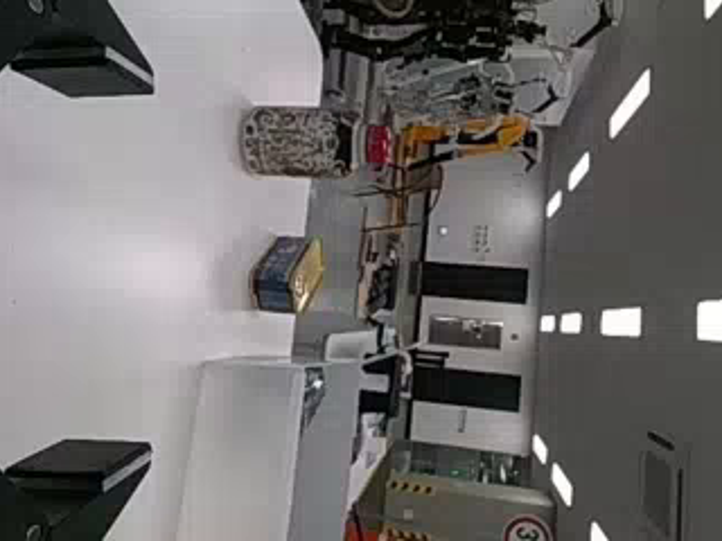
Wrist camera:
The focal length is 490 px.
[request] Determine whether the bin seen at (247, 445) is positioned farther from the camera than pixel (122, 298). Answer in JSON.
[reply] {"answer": true}
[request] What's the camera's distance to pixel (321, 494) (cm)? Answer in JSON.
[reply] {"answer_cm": 62.0}
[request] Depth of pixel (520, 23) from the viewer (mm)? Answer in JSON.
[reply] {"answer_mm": 2661}
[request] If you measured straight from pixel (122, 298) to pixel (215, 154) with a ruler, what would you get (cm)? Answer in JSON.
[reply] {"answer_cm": 15.0}
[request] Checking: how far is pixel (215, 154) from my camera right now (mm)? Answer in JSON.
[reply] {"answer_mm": 402}
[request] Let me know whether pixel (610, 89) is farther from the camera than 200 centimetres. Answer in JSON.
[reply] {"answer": true}
